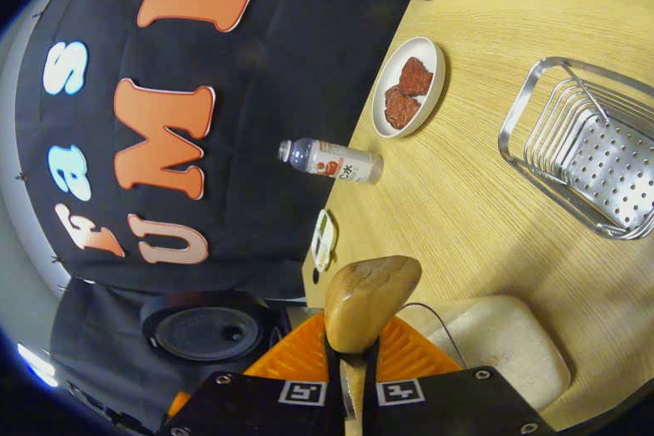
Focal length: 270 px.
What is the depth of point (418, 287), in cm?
34.3
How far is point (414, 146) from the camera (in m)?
0.419
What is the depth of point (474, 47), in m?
0.290
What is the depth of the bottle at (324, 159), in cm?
48.6
